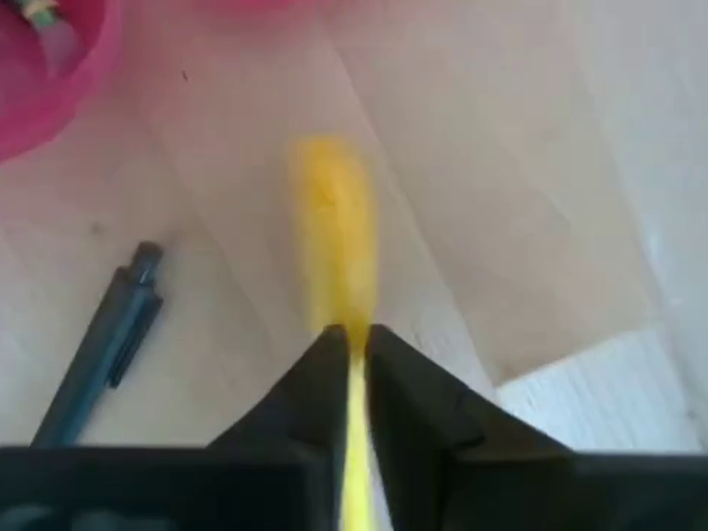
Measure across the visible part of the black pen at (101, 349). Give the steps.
True size: about 1.4 cm
Edges: (83, 340), (130, 363)
Apparent size = sqrt((130 - 83)^2 + (363 - 340)^2) = 52 px
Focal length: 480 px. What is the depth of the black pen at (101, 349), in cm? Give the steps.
Depth = focal length * true size / apparent size = 480 * 1.4 / 52 = 12.9 cm
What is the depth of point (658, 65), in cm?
10.6
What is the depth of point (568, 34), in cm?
10.5
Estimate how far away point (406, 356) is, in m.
0.081
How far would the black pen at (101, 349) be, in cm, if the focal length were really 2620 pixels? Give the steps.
Depth = focal length * true size / apparent size = 2620 * 1.4 / 52 = 70.5 cm
